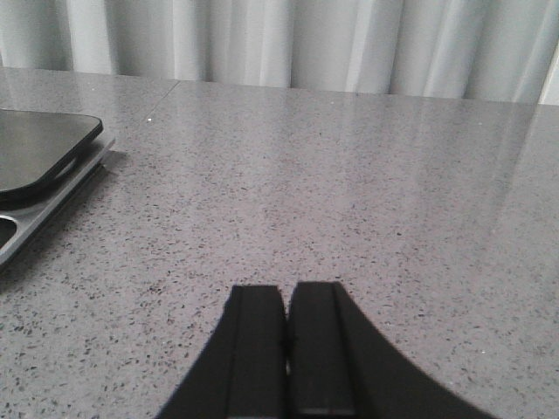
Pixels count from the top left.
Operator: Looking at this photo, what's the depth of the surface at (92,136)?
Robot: 34.0 centimetres
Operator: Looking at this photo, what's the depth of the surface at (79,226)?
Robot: 28.7 centimetres
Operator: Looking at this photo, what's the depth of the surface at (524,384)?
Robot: 19.8 centimetres
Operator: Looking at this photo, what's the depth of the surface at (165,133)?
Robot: 45.7 centimetres
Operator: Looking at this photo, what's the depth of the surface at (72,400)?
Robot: 17.6 centimetres
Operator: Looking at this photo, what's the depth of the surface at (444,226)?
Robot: 32.0 centimetres
